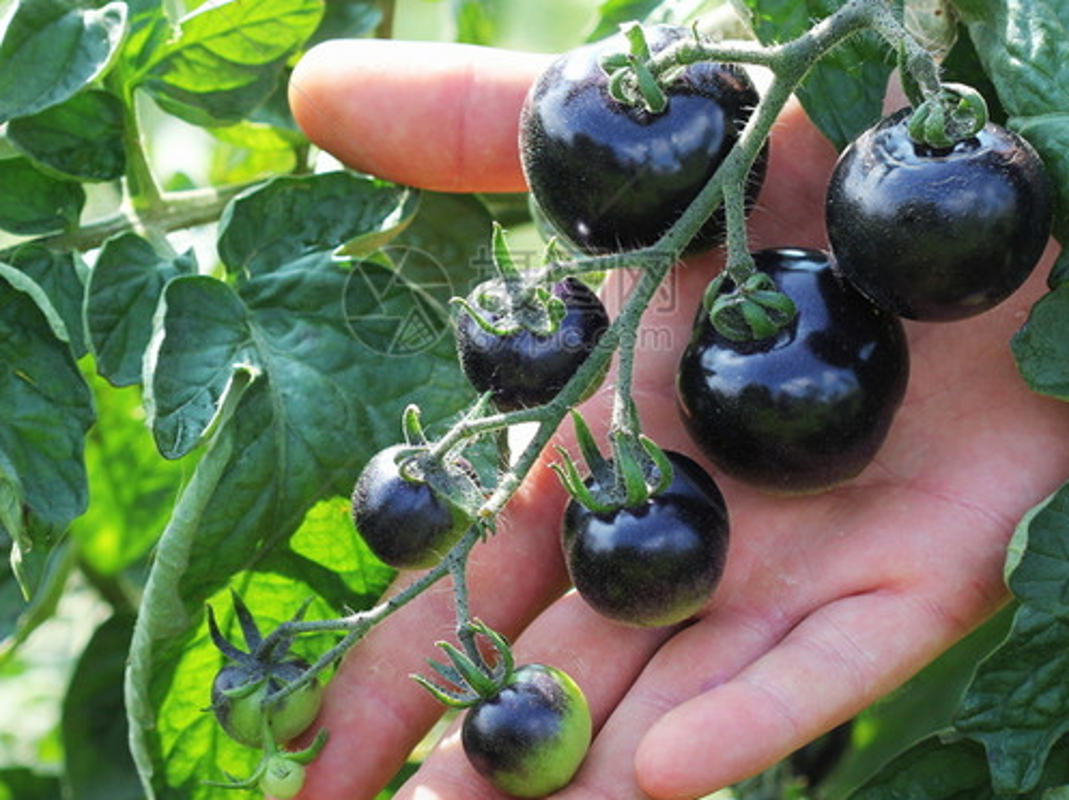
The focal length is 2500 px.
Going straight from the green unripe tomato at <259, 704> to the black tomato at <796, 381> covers 97 millimeters.
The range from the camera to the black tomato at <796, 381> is 388 millimeters.
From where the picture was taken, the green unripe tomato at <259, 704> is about 388 millimeters away.
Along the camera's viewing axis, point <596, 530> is 387 millimeters out.
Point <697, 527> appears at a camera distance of 385 millimeters.
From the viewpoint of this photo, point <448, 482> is 382 millimeters away.
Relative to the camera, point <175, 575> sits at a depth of 383 millimeters.
